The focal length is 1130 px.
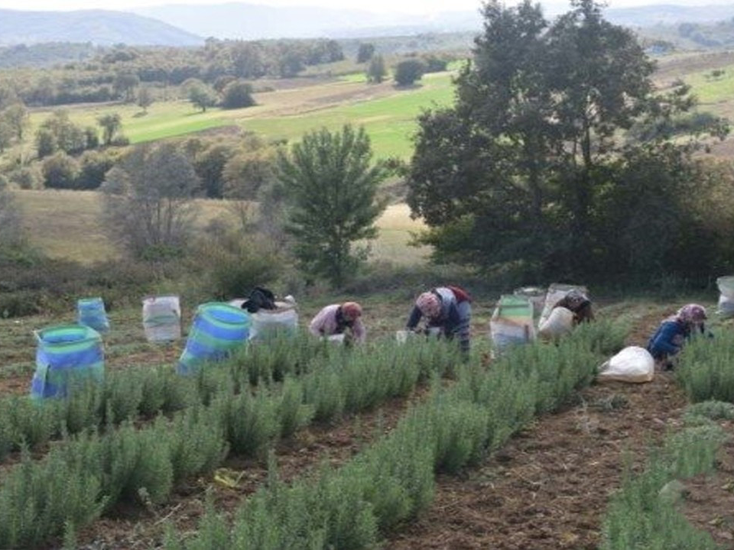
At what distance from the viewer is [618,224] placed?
2308 cm

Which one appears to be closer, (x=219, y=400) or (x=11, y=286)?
(x=219, y=400)

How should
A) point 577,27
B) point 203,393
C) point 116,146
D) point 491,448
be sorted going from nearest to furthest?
1. point 491,448
2. point 203,393
3. point 577,27
4. point 116,146

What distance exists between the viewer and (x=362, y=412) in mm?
8780

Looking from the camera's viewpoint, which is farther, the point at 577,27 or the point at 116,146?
the point at 116,146

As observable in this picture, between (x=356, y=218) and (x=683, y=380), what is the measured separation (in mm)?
15734

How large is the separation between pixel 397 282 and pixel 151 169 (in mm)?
22633

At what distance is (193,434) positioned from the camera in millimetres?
6650

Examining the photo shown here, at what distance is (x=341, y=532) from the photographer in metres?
5.12

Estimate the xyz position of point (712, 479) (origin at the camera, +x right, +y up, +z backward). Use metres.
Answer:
(1.95, -1.16, -6.32)

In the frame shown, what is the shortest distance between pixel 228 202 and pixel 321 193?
22.2 meters

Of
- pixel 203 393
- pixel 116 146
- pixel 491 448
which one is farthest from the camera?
pixel 116 146

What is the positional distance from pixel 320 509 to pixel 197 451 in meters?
1.60

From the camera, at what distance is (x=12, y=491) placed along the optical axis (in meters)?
5.55

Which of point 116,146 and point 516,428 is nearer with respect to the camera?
point 516,428

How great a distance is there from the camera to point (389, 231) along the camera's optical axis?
39.4 m

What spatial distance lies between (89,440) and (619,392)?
4.45 metres

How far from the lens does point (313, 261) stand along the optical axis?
2497 centimetres

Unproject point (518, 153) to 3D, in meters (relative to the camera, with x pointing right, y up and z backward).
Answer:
(3.14, 2.51, -23.23)

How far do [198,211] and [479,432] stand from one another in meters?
38.6

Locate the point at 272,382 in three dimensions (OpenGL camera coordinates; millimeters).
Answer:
(-733, -835, -8798)

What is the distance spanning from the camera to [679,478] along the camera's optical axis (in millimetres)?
6157

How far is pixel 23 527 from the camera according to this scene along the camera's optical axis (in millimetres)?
5295
